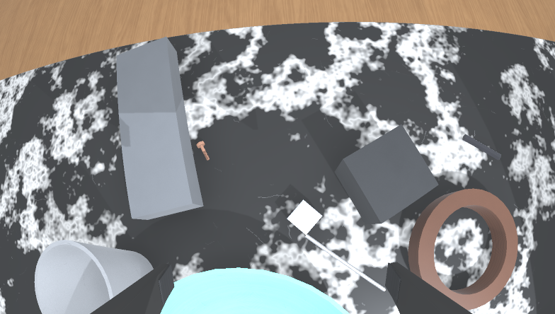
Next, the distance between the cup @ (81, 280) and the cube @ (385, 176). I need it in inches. 10.1 in
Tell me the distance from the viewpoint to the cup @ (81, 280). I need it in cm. 21.4 cm
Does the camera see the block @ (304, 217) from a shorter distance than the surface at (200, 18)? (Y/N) Y
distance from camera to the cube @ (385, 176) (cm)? 20.7 cm
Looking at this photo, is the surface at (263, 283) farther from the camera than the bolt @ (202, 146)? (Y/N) N
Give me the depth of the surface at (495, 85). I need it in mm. 270 mm
